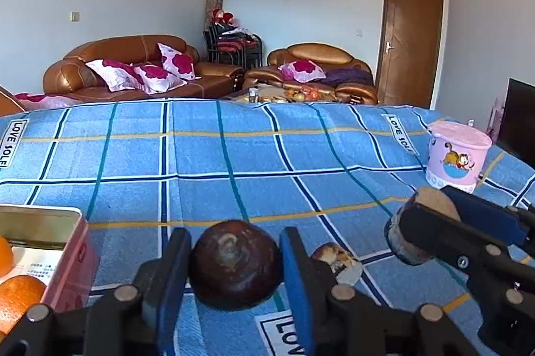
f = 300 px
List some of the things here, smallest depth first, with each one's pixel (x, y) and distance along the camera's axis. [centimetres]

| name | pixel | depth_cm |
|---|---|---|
| pink lidded cup | [458, 151] | 31.7 |
| pink white pillow | [29, 103] | 113.8 |
| brown leather sofa | [70, 76] | 202.9 |
| pink white pillow | [117, 76] | 209.6 |
| pink white pillow | [155, 79] | 240.7 |
| pink white pillow | [177, 63] | 295.1 |
| pink white pillow | [299, 71] | 325.1 |
| brown leather sofa | [328, 57] | 348.7 |

